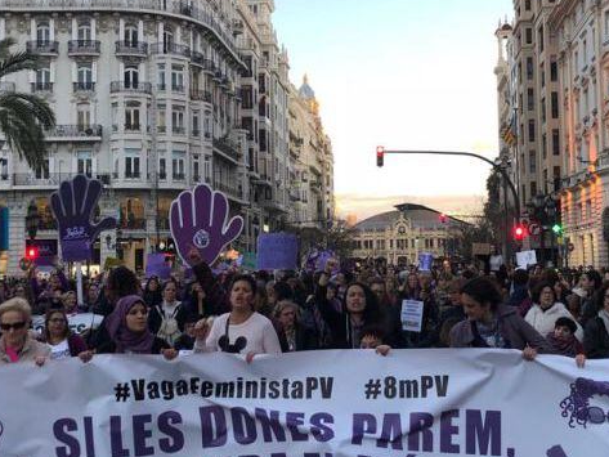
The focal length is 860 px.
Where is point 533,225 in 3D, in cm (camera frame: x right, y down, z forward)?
(921, -10, 3421)

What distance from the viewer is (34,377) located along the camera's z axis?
216 inches

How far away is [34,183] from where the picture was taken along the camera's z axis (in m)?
58.4

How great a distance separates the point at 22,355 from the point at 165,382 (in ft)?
3.23

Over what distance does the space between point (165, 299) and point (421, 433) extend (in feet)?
19.4

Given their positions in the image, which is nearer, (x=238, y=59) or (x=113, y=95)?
(x=113, y=95)

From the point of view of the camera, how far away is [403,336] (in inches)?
378

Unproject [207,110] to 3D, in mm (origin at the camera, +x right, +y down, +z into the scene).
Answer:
(-7094, -8716, 63707)

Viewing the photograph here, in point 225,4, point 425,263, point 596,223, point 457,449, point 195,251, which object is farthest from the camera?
point 225,4

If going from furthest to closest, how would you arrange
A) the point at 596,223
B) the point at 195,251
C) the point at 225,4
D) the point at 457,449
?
1. the point at 225,4
2. the point at 596,223
3. the point at 195,251
4. the point at 457,449

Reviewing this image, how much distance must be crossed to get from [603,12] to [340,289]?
138 feet

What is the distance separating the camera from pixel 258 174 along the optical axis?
7962cm

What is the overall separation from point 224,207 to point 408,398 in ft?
17.9

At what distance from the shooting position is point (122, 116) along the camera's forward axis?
59.2 m

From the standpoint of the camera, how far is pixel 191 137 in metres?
61.5

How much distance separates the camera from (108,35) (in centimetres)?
6005

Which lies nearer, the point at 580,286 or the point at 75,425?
the point at 75,425

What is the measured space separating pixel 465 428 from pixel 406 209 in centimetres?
3329

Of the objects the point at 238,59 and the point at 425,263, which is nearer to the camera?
the point at 425,263

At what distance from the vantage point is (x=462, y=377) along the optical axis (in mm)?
5331

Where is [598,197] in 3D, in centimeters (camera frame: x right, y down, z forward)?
(1745, -184, 5046)

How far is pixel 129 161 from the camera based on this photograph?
58.9 m

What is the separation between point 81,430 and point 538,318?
4742 mm
